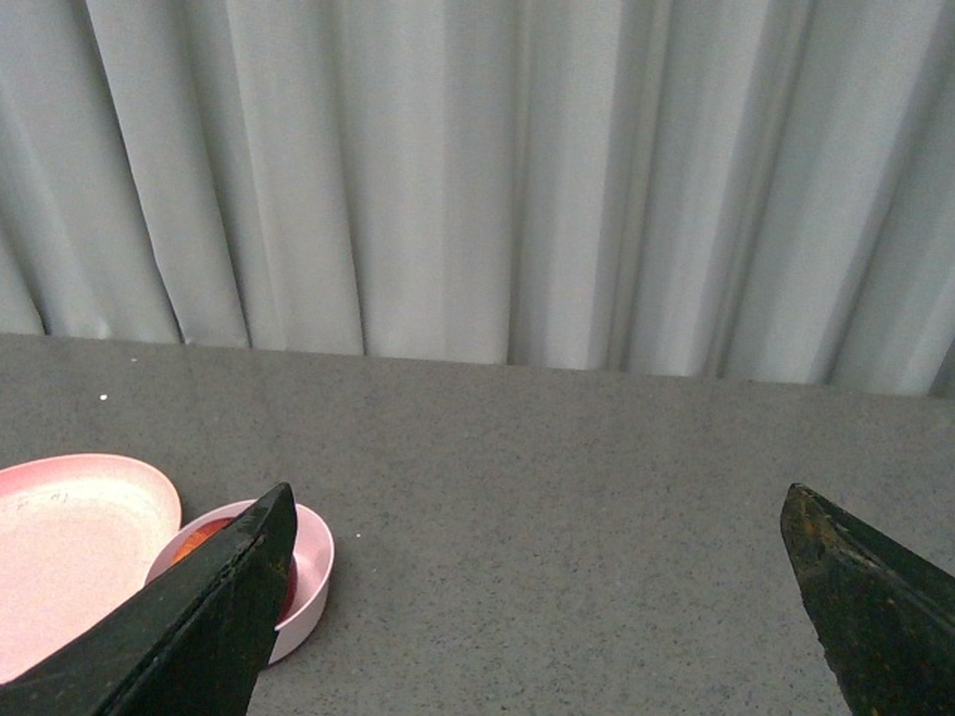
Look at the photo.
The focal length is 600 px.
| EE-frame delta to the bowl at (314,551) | Left by 12.7 cm / down by 26.1 cm / forward by 22.7 cm. |
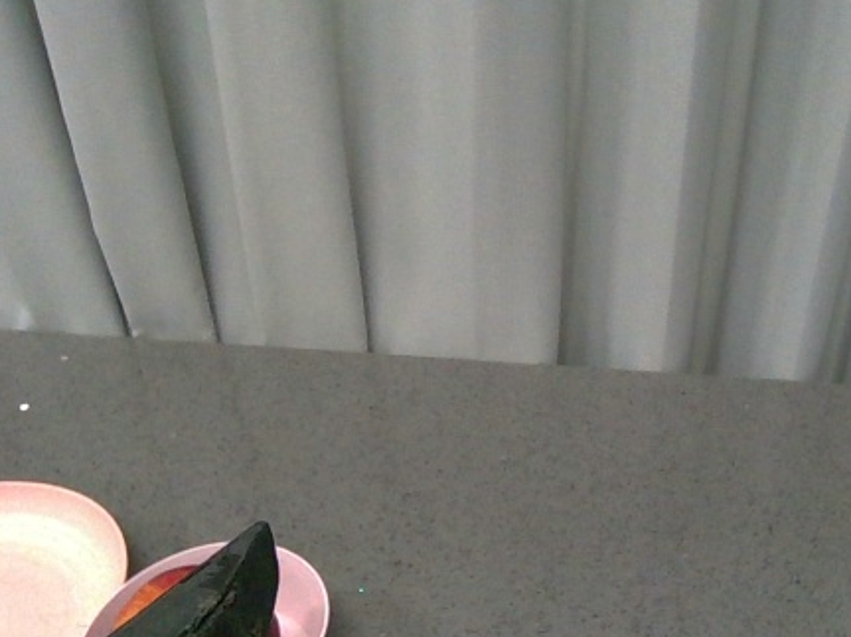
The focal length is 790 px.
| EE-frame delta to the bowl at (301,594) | Left by 12.9 cm / down by 25.7 cm / forward by 23.6 cm. |
